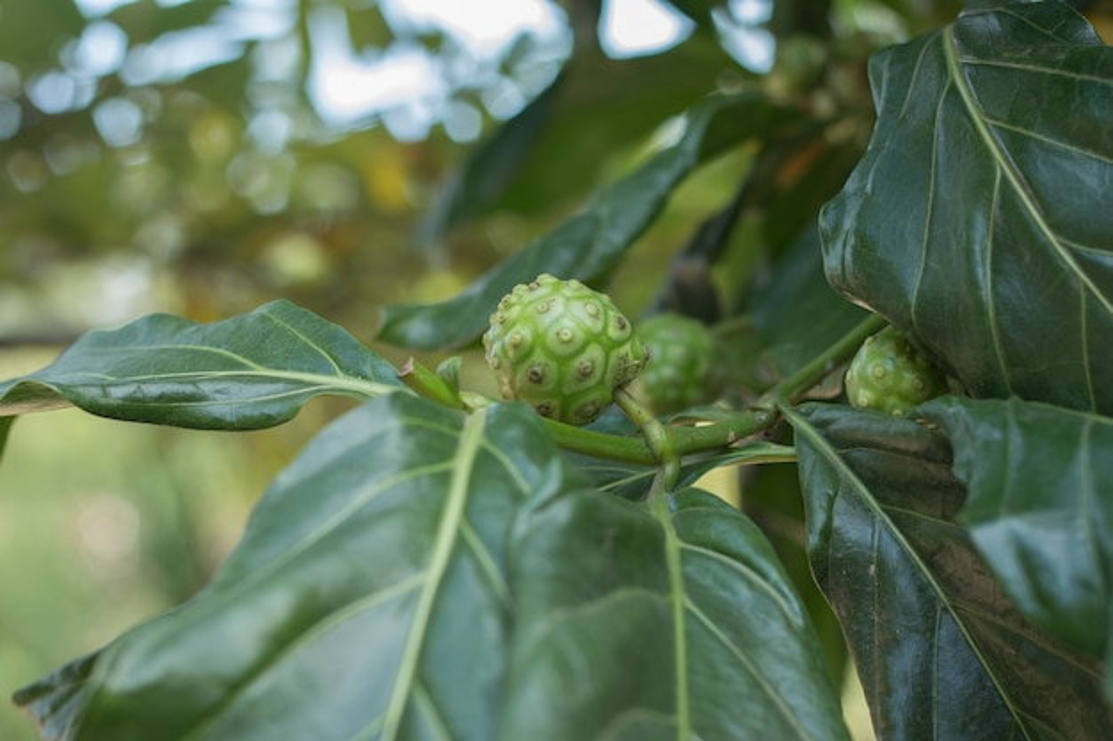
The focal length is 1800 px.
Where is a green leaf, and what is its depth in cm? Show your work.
Position in the image: (589, 226)
Endpoints: (397, 343), (774, 105)
Size in pixels = sqrt((774 - 397)^2 + (343 - 105)^2) = 446 px
Physical size: about 15.4 cm
Distance = focal length * physical size / size in pixels = 1800 * 15.4 / 446 = 62.2 cm
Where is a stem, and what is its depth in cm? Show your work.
Position in the image: (720, 429)
Endpoints: (560, 446), (884, 326)
Size in pixels = sqrt((884 - 560)^2 + (446 - 326)^2) = 346 px
Physical size: about 9.4 cm
Distance = focal length * physical size / size in pixels = 1800 * 9.4 / 346 = 48.9 cm
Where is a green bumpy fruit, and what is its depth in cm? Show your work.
Position in the image: (562, 349)
Endpoints: (491, 317), (632, 379)
Size in pixels = sqrt((632 - 491)^2 + (379 - 317)^2) = 154 px
Physical size: about 4.2 cm
Distance = focal length * physical size / size in pixels = 1800 * 4.2 / 154 = 49.1 cm
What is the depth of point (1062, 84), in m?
0.485
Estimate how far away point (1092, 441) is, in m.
0.412
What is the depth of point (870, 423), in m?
0.471
